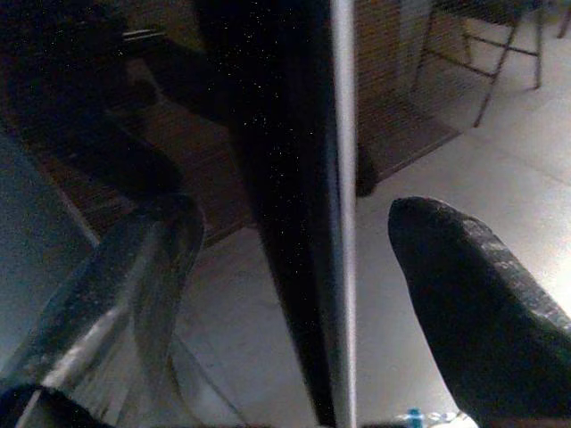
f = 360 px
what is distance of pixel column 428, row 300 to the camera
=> 7.7 centimetres.
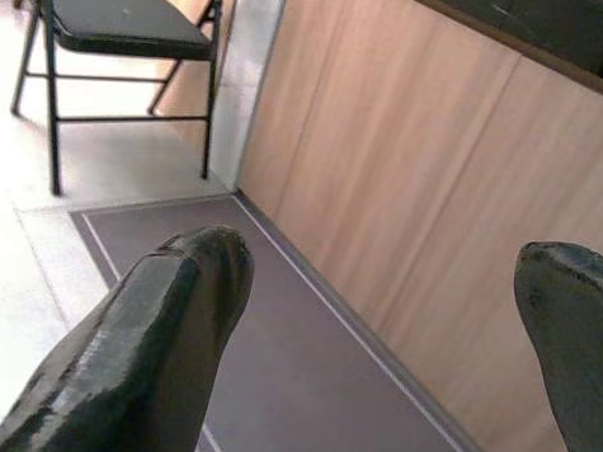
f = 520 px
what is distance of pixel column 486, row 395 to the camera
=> 101.3 centimetres.
